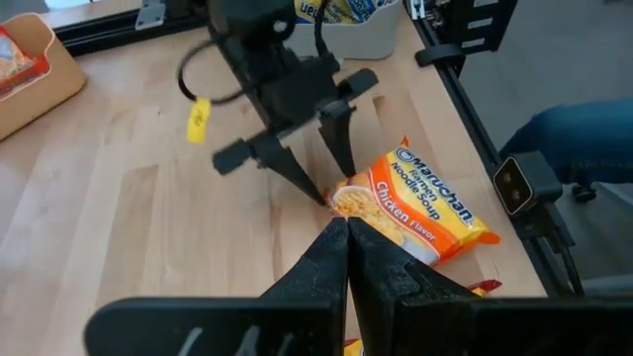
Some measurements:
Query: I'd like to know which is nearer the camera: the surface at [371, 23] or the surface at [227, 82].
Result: The surface at [371, 23]
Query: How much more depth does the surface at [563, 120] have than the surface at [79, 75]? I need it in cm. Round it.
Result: 8cm
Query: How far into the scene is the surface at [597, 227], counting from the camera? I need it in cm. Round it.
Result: 105cm
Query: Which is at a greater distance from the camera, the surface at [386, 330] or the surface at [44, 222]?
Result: The surface at [44, 222]
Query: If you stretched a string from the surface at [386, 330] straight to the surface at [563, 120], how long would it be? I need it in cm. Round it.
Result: 68cm
